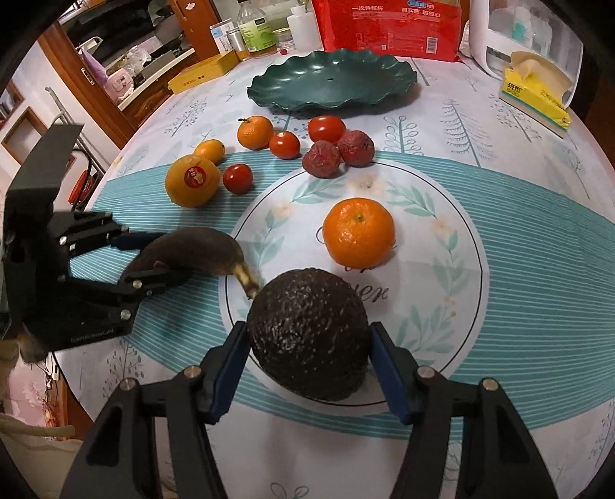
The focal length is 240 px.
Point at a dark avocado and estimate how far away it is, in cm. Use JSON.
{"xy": [307, 307], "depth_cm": 9.7}
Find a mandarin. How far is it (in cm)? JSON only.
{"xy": [358, 232], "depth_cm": 12.9}
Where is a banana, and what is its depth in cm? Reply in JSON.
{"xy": [191, 245], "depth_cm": 15.9}
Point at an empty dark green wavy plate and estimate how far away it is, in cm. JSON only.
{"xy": [330, 80], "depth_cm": 26.2}
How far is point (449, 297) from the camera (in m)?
0.134
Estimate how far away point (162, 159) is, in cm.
28.0
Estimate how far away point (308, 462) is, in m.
0.110
